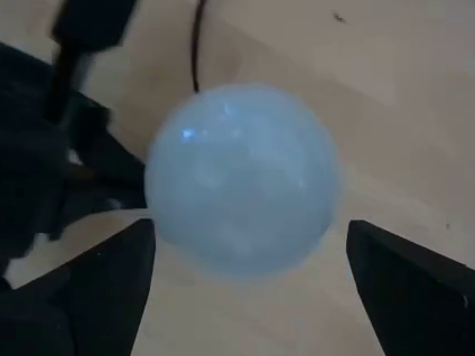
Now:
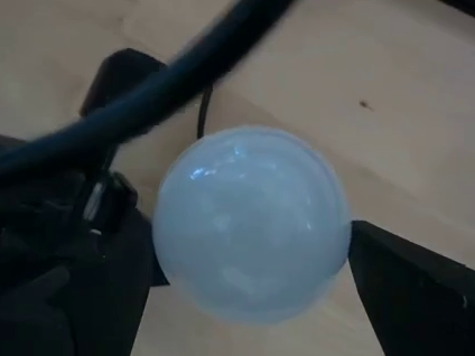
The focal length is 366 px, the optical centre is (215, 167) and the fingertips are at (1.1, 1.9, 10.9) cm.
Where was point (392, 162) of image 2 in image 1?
[364, 76]
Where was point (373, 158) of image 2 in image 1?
[346, 72]
